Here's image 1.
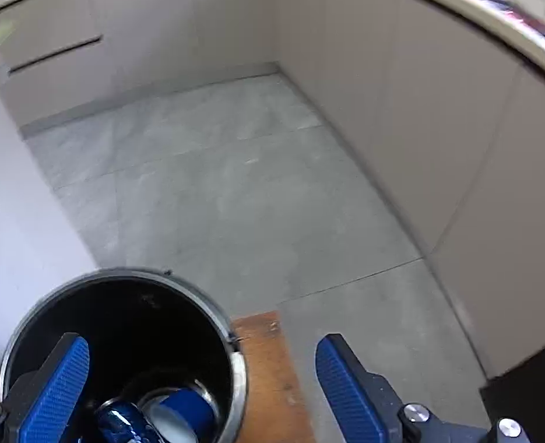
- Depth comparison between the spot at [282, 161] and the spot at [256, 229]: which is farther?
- Checking the spot at [282, 161] against the spot at [256, 229], the farther from the camera turns out to be the spot at [282, 161].
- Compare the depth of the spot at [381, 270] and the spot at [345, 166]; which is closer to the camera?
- Between the spot at [381, 270] and the spot at [345, 166], the one that comes first in depth is the spot at [381, 270].
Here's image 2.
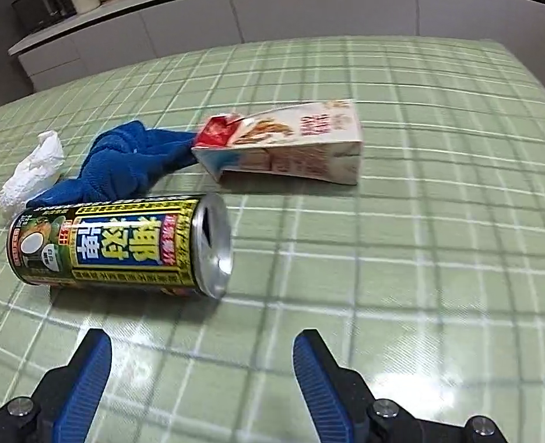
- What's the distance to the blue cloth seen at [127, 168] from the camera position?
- The camera is separated from the blue cloth seen at [127, 168] by 0.7 ft.
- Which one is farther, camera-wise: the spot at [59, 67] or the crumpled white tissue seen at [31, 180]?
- Of the two, the spot at [59, 67] and the crumpled white tissue seen at [31, 180], the farther is the spot at [59, 67].
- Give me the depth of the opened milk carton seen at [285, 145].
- Looking through the camera, the opened milk carton seen at [285, 145] is about 0.7 ft away.
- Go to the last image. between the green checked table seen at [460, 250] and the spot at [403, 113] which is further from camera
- Depth comparison of the green checked table seen at [460, 250] and the spot at [403, 113]: the farther is the spot at [403, 113].
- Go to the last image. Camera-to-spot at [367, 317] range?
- In camera coordinates, the spot at [367, 317] has a depth of 0.6 ft.
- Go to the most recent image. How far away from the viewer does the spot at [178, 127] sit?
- The spot at [178, 127] appears at a camera distance of 1.0 ft.
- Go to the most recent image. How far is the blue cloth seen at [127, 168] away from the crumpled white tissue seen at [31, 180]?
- From the blue cloth seen at [127, 168] to the crumpled white tissue seen at [31, 180] it is 0.3 ft.
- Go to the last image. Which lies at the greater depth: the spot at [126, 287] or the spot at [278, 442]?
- Between the spot at [126, 287] and the spot at [278, 442], the greater distance from the camera belongs to the spot at [126, 287].
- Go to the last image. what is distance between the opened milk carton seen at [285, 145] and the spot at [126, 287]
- The estimated distance from the spot at [126, 287] to the opened milk carton seen at [285, 145] is 0.4 ft.
